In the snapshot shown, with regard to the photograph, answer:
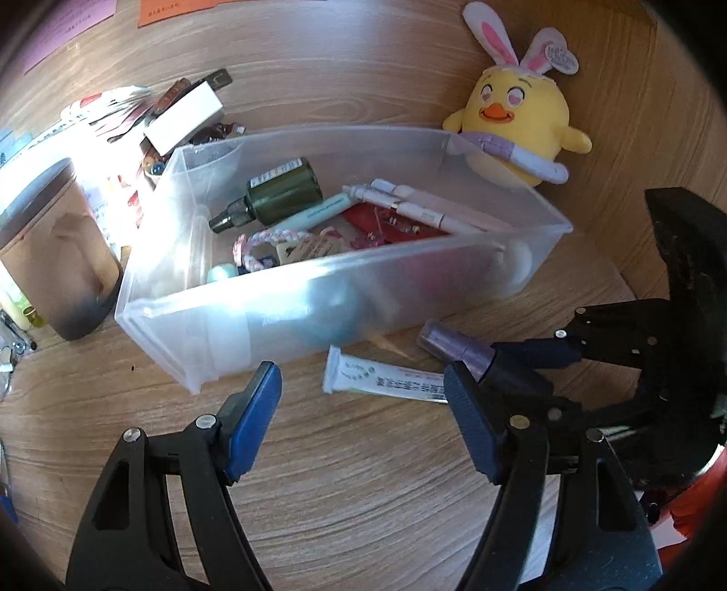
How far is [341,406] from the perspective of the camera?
0.14 meters

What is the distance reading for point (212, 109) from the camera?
0.18 metres

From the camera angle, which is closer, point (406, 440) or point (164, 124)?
point (406, 440)

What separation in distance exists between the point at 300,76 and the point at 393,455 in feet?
1.18

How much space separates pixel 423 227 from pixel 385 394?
128 mm

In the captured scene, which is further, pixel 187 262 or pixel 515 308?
pixel 515 308

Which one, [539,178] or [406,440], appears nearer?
[406,440]

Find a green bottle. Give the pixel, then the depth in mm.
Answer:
(276,191), 188 mm

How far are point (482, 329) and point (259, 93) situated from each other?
325 millimetres

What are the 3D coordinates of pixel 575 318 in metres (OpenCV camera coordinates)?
(0.132, 0.015, 0.139)

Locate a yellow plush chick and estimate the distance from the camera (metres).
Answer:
(513, 132), 0.248 metres

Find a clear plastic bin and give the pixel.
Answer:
[272, 290]

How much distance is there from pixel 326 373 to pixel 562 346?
0.13 m

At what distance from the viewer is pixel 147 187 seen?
19.4 centimetres

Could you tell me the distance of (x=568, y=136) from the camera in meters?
0.22

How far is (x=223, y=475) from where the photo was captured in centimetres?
5.6

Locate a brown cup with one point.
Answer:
[58,253]

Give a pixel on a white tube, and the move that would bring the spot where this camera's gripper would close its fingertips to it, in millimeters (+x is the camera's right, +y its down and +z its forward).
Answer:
(385, 379), offset (11, 9, 10)

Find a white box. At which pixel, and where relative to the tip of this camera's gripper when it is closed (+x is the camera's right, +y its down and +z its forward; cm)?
(186, 118), offset (-15.6, -18.9, 4.2)

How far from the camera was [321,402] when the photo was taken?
0.458 feet

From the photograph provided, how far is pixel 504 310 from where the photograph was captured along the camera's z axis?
194 mm

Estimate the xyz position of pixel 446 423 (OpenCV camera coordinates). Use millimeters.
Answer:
(45, 71, 138)

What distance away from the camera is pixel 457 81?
0.30 metres
